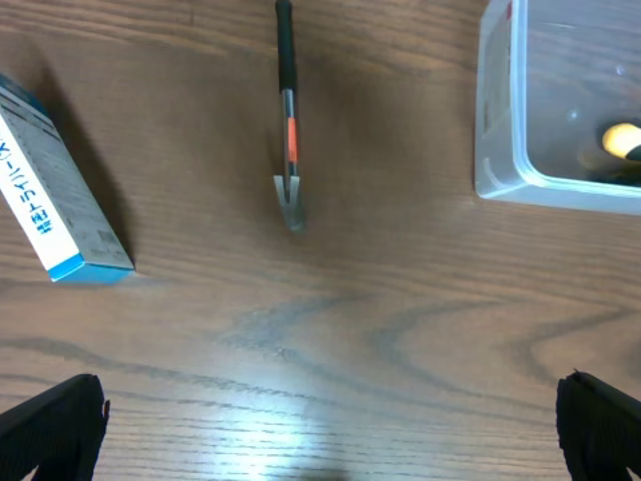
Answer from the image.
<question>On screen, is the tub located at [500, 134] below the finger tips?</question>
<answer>No.</answer>
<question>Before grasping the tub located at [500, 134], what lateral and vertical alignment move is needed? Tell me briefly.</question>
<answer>Move the gripper 4.0 inches to the right and 0.4 inches up.</answer>
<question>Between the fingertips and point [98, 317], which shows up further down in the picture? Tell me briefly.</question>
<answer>In the picture, the fingertips appear further down.</answer>
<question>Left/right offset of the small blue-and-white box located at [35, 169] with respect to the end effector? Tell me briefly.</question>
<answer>Approximately 7.1 inches to the left.</answer>
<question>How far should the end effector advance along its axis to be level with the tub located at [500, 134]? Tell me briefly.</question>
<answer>8.3 inches forward.</answer>
